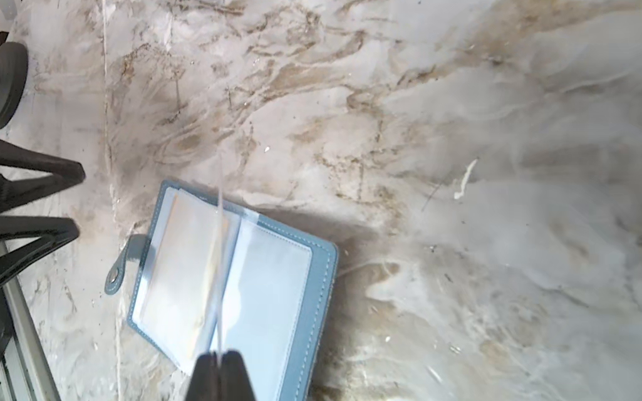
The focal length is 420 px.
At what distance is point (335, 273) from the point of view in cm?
21.1

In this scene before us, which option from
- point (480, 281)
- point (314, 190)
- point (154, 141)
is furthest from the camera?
point (154, 141)

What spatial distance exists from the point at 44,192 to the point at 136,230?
0.081 m

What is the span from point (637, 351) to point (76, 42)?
1.560ft

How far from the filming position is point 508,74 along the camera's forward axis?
0.204 meters

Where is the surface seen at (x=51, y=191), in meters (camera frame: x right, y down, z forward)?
(-0.176, -0.004, 0.246)

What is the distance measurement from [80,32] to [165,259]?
0.285 metres

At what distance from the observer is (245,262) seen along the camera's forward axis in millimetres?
245

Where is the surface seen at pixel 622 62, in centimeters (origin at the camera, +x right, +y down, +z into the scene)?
(11.1, -5.1, 18.7)

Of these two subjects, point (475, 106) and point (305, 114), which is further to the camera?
point (305, 114)

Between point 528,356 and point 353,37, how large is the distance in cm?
15.8

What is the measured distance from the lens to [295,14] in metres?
0.261

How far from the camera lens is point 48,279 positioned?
0.369 m

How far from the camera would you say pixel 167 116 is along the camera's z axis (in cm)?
31.0

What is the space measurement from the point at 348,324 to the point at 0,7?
67.7 centimetres

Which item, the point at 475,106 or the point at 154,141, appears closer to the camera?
the point at 475,106

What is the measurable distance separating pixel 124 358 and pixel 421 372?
0.693ft

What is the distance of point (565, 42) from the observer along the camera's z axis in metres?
0.195

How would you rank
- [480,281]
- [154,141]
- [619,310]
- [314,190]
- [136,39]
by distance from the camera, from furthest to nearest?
1. [136,39]
2. [154,141]
3. [314,190]
4. [480,281]
5. [619,310]

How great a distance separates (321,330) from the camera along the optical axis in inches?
8.35

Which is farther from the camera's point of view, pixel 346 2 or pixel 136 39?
pixel 136 39

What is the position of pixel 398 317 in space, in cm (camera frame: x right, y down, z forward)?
(3.2, 4.9, 21.8)

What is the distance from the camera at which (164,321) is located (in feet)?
0.898
